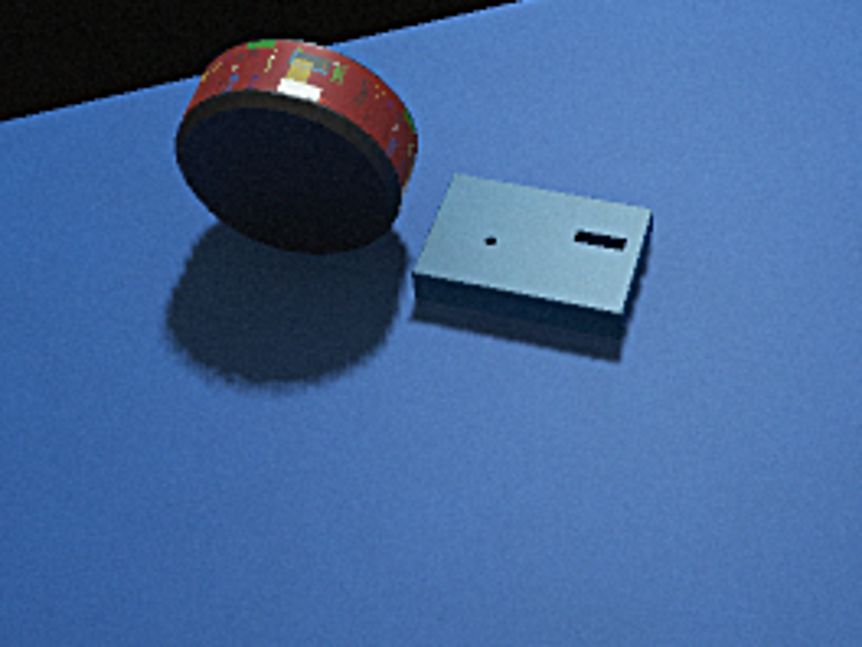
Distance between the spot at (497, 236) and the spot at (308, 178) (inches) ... 2.9
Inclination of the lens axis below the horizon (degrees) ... 52
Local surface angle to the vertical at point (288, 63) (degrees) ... 86
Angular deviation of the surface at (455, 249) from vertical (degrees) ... 90
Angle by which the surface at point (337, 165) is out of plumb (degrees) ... 0
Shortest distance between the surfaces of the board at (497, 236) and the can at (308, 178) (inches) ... 0.5
